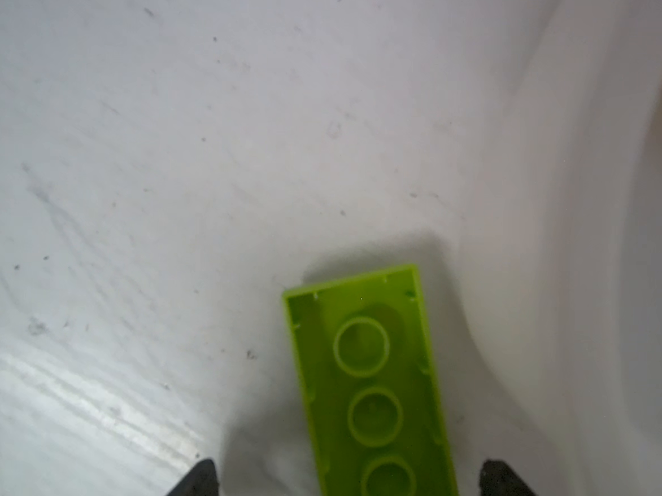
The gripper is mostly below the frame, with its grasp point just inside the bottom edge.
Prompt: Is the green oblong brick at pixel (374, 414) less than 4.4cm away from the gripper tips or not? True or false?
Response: True

